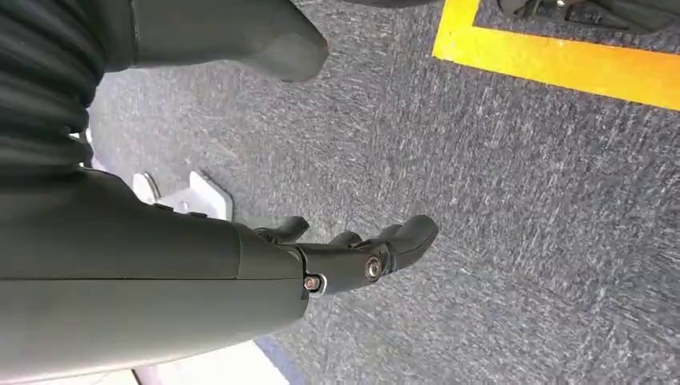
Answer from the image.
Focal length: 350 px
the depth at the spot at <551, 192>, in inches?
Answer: around 16.7 inches
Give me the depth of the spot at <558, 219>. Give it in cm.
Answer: around 42.4 centimetres
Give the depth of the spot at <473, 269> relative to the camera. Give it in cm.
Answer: around 51.7 centimetres
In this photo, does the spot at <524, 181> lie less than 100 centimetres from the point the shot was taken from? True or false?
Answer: true
